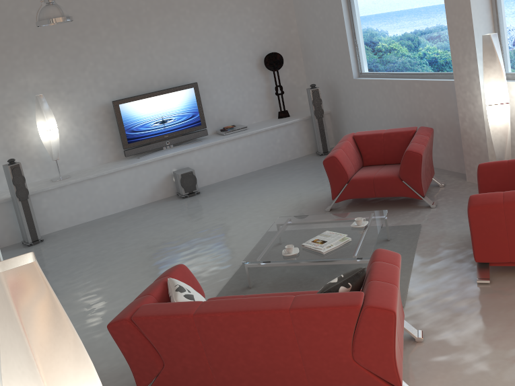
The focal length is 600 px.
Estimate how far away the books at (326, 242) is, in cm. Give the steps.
Edge pixels: (302, 245), (351, 239)
Actual span ~ 44.5 cm
Span in the image = sqrt((351 - 302)**2 + (245 - 239)**2) = 49 px
Distance = focal length * actual span / span in the image = 600 * 44.5 / 49 = 544.9 cm
